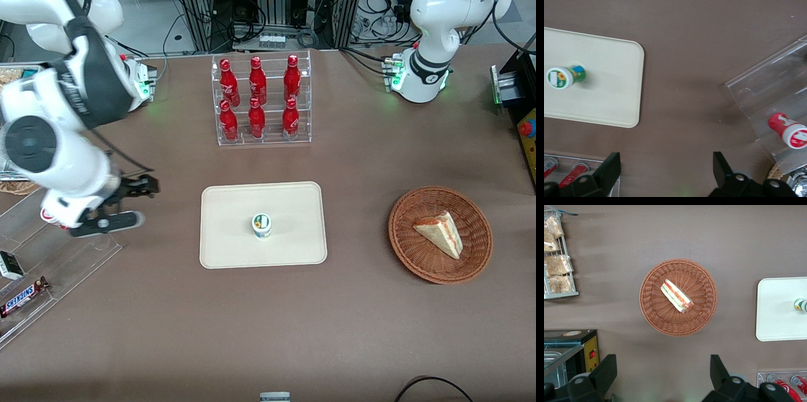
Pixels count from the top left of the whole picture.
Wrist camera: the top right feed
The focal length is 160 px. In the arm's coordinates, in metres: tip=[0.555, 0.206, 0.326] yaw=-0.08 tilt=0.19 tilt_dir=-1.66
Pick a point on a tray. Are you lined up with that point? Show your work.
Tray: at (613, 98)
Going straight down, the gripper lands at: (674, 82)
Error right in the image ≈ -0.189 m
Error up in the image ≈ -0.046 m
Image right, in the arm's axes = (cos(yaw), sin(yaw)) = (cos(-0.08), sin(-0.08)) = (0.997, -0.080)
Image up, in the arm's axes = (-sin(yaw), cos(yaw)) = (0.080, 0.997)
Move = error right × image right + error up × image up = -0.189 × (0.997, -0.080) + (-0.046) × (0.080, 0.997) = (-0.192, -0.031) m
Goal = tip + move = (0.555, 0.206) + (-0.192, -0.031) = (0.363, 0.175) m
Length of the move = √((-0.192)² + (-0.031)²) = 0.194 m
Lined up (within 0.02 m)? 0.194 ≥ 0.02, so no
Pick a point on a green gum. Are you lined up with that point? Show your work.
Green gum: at (565, 76)
Going straight down, the gripper lands at: (674, 82)
Error right in the image ≈ -0.262 m
Error up in the image ≈ 0.039 m
Image right, in the arm's axes = (cos(yaw), sin(yaw)) = (cos(-0.08), sin(-0.08)) = (0.997, -0.080)
Image up, in the arm's axes = (-sin(yaw), cos(yaw)) = (0.080, 0.997)
Move = error right × image right + error up × image up = -0.262 × (0.997, -0.080) + 0.039 × (0.080, 0.997) = (-0.258, 0.060) m
Goal = tip + move = (0.555, 0.206) + (-0.258, 0.060) = (0.297, 0.266) m
Length of the move = √((-0.258)² + 0.060²) = 0.265 m
Lined up (within 0.02 m)? 0.265 ≥ 0.02, so no
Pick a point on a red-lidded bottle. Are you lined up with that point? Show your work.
Red-lidded bottle: at (789, 130)
Going straight down, the gripper lands at: (674, 82)
Error right in the image ≈ 0.250 m
Error up in the image ≈ -0.079 m
Image right, in the arm's axes = (cos(yaw), sin(yaw)) = (cos(-0.08), sin(-0.08)) = (0.997, -0.080)
Image up, in the arm's axes = (-sin(yaw), cos(yaw)) = (0.080, 0.997)
Move = error right × image right + error up × image up = 0.250 × (0.997, -0.080) + (-0.079) × (0.080, 0.997) = (0.243, -0.099) m
Goal = tip + move = (0.555, 0.206) + (0.243, -0.099) = (0.798, 0.107) m
Length of the move = √(0.243² + (-0.099)²) = 0.262 m
Lined up (within 0.02 m)? 0.262 ≥ 0.02, so no
